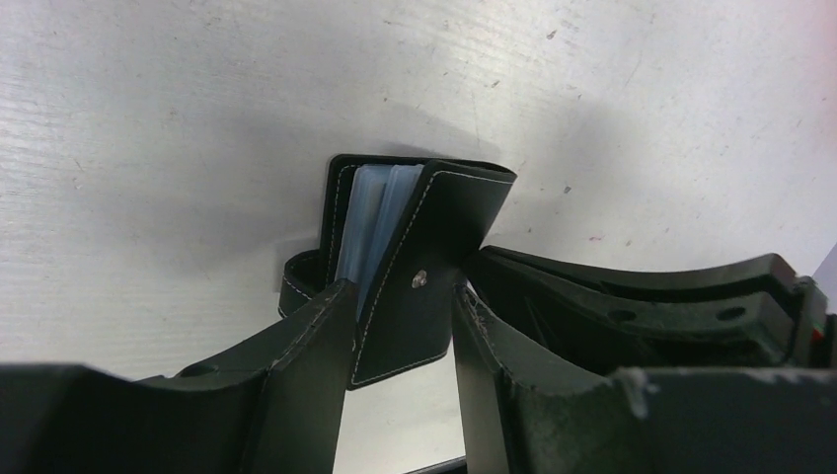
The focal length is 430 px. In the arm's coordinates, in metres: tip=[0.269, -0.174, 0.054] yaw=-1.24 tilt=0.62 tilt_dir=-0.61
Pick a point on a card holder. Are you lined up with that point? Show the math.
Card holder: pixel (454, 202)
Going straight down, the gripper lands at: (379, 266)
Error right in the picture ~ 0.035 m
Error up in the picture ~ 0.018 m
Picture right, in the arm's axes = (cos(yaw), sin(yaw)) = (cos(-1.24), sin(-1.24)) = (0.325, -0.946)
Picture up, in the arm's axes = (-sin(yaw), cos(yaw)) = (0.946, 0.325)
Move = error right * picture right + error up * picture up = 0.035 * (0.325, -0.946) + 0.018 * (0.946, 0.325) = (0.028, -0.027) m
Target = tip + move = (0.269, -0.174) + (0.028, -0.027) = (0.297, -0.201) m
Distance to move = sqrt(0.028**2 + (-0.027)**2) = 0.039 m
Lined up (within 0.02 m)? 0.039 >= 0.02, so no
